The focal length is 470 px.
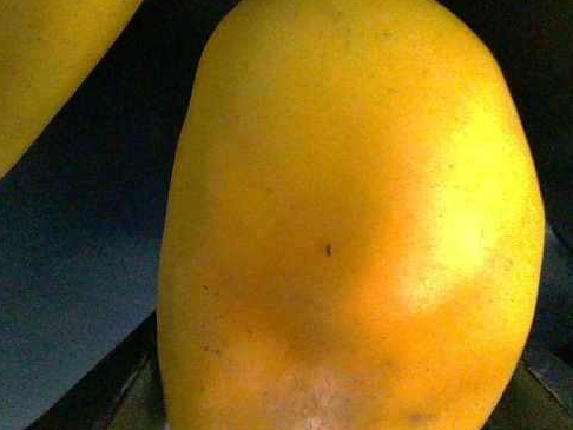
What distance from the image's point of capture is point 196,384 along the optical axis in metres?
0.071

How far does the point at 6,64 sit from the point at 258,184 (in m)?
0.044

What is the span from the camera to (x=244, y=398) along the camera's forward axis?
0.221 feet

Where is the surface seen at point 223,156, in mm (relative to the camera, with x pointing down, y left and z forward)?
(-8, 9, 65)

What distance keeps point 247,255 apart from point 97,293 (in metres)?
0.081

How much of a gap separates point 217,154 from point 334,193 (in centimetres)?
1.7

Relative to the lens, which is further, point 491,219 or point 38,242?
point 38,242

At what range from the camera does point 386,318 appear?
62mm

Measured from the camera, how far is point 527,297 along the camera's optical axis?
0.069m

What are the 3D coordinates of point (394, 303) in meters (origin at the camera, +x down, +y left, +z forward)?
(0.012, -0.014, 0.062)

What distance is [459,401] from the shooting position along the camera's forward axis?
0.068 meters

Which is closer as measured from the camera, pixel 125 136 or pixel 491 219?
pixel 491 219

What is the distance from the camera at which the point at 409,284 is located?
0.062m

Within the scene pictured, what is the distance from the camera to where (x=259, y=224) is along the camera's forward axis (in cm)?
6.3

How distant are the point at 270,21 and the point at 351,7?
0.45 inches

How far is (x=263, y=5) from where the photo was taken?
0.220ft

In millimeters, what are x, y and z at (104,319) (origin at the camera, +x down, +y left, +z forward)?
(29, 51, 131)

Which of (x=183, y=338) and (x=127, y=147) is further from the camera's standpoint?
(x=127, y=147)

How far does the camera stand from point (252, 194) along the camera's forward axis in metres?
0.063

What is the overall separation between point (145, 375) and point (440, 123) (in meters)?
0.059
